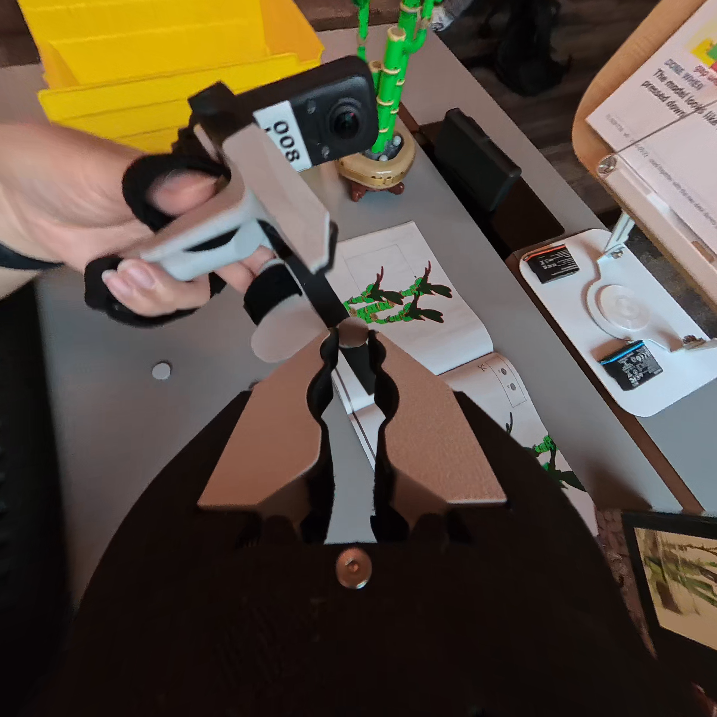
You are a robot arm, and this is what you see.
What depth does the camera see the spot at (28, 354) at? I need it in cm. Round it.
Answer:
27 centimetres.
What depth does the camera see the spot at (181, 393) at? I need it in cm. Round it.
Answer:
28 centimetres.
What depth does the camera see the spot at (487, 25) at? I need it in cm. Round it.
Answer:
192 centimetres.
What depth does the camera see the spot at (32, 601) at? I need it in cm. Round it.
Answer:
21 centimetres.
